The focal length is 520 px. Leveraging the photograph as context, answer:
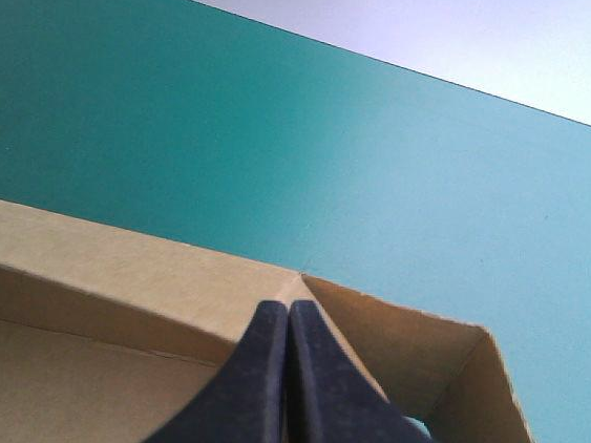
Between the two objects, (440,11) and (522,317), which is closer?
(522,317)

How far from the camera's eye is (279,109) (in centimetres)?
58.7

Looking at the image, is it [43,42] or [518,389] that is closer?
[518,389]

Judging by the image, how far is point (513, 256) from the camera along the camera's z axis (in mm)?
512

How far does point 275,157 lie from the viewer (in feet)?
1.83

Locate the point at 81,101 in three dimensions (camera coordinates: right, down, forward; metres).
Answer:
(-0.238, -0.134, 0.569)

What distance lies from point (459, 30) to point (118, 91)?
405 mm

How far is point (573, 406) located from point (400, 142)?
29.6 cm

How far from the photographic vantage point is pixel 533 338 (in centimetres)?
47.4

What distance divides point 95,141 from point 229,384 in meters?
0.52

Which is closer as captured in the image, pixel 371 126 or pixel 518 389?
pixel 518 389

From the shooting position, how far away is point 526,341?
0.47 m

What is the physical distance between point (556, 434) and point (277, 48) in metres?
0.49

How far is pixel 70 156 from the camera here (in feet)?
1.76

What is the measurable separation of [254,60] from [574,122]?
37.5cm

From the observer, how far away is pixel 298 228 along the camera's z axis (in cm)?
51.9

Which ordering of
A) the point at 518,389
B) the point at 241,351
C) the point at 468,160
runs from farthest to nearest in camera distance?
the point at 468,160 → the point at 518,389 → the point at 241,351

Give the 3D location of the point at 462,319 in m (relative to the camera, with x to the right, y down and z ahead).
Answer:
(0.150, 0.088, 0.479)

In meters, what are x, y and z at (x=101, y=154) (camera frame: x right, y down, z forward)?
(-0.204, -0.070, 0.540)

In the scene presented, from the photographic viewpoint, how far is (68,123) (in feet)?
1.82

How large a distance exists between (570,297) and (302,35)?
430 millimetres

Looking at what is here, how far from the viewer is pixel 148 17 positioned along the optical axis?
63.2 cm

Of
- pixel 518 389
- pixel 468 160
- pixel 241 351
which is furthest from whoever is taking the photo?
pixel 468 160
